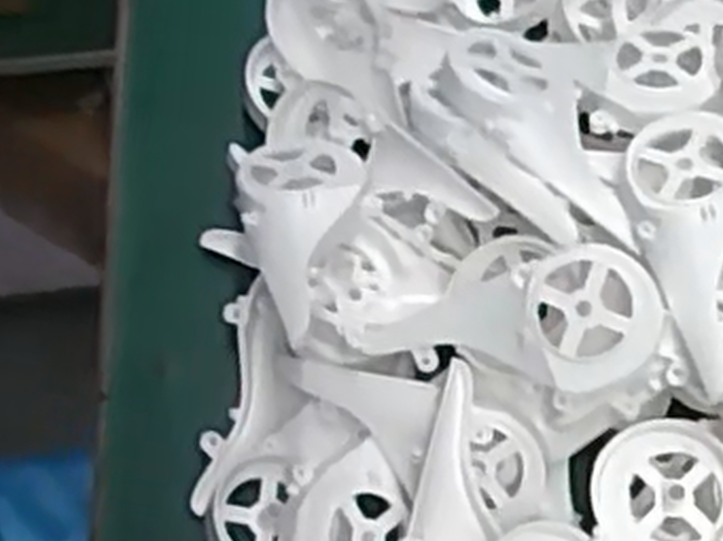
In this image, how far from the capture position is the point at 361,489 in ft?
1.30

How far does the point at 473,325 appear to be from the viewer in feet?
1.26

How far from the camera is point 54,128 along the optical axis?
1.00 metres

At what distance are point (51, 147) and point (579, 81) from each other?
2.190ft

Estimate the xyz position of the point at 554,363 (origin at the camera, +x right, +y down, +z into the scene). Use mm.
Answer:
(58, 28, 370)

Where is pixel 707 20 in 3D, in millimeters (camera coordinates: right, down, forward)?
(124, -90, 447)

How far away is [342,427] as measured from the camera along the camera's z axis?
413mm

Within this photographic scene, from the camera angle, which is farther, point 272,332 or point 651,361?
point 272,332

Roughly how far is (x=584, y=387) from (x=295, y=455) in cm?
10.0

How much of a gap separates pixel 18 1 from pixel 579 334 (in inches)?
22.08

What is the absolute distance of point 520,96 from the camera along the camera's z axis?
1.345 ft

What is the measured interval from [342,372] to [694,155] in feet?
0.43

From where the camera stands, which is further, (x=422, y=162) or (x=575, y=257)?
(x=422, y=162)

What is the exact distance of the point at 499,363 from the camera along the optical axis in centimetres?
38.2

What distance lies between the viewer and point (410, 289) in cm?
42.0

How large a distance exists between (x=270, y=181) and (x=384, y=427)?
0.09m

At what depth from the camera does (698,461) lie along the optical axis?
380mm

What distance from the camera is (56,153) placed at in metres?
1.02

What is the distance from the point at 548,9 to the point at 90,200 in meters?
0.64

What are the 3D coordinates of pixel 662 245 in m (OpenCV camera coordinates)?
(0.093, -0.008, 0.381)
